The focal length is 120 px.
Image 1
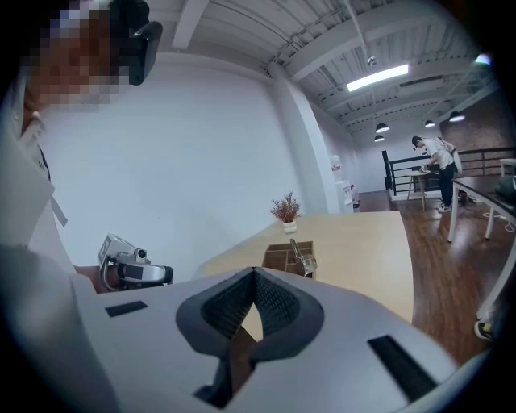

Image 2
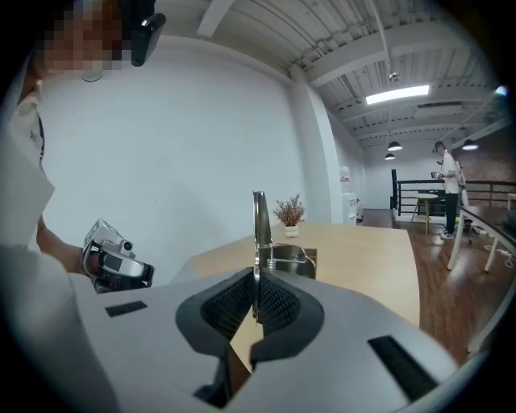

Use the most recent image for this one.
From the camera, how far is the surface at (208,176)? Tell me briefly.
The camera is 0.752 m from the surface at (208,176).
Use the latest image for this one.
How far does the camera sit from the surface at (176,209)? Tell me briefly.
Close to 0.648 m.
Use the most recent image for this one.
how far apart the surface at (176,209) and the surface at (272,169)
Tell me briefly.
It's about 0.810 m.
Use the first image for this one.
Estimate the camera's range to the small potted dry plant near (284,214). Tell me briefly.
Roughly 0.790 m from the viewpoint.
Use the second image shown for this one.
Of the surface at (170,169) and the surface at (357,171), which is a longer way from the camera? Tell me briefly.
That's the surface at (357,171).
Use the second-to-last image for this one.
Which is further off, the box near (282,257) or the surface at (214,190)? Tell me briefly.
The surface at (214,190) is the farther one.
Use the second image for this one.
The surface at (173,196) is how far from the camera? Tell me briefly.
It's roughly 0.639 m from the lens.
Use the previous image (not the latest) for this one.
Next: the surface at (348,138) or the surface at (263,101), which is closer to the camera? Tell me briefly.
The nearer one is the surface at (263,101).
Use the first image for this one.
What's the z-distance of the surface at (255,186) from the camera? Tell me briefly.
Around 1.005 m.
